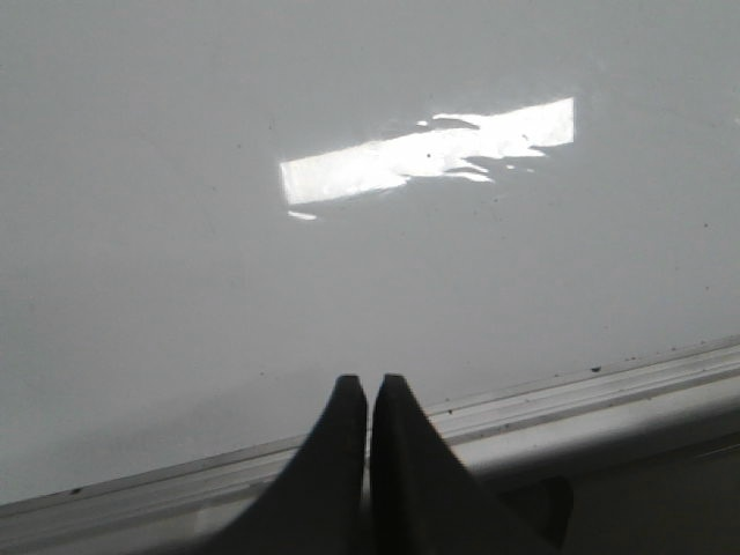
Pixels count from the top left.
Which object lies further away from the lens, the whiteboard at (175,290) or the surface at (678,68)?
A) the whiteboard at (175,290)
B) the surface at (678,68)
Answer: B) the surface at (678,68)
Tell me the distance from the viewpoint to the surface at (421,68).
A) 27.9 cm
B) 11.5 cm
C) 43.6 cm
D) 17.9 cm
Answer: D) 17.9 cm
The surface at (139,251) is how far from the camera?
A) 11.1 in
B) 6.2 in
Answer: B) 6.2 in
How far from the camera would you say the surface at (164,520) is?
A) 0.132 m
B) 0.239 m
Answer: A) 0.132 m
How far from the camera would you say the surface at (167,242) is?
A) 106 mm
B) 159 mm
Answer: B) 159 mm
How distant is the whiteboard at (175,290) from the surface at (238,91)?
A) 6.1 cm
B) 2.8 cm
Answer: A) 6.1 cm
